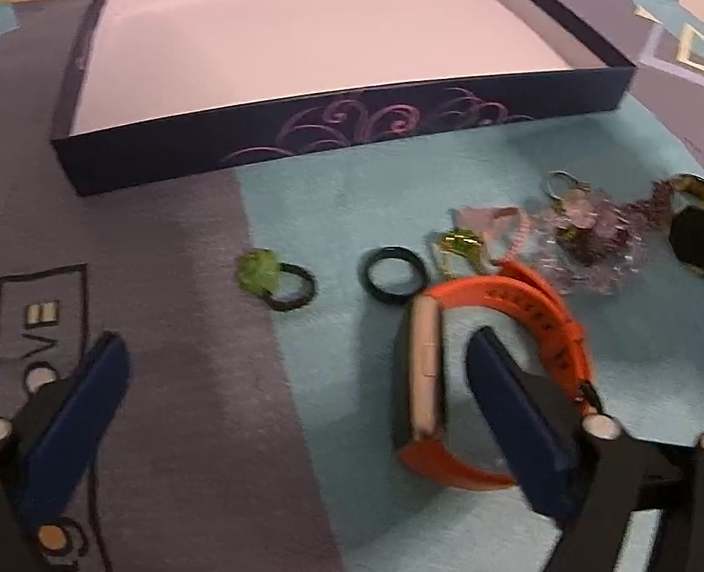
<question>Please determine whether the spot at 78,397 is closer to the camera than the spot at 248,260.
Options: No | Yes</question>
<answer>Yes</answer>
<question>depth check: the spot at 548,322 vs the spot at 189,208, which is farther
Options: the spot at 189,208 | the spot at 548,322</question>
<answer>the spot at 189,208</answer>
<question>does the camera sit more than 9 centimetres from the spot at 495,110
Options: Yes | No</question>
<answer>Yes</answer>
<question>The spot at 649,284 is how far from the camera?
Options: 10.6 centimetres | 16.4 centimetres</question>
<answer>16.4 centimetres</answer>
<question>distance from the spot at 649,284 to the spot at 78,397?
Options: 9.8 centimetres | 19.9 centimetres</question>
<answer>19.9 centimetres</answer>
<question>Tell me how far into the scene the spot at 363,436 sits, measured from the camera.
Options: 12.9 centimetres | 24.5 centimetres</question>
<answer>12.9 centimetres</answer>
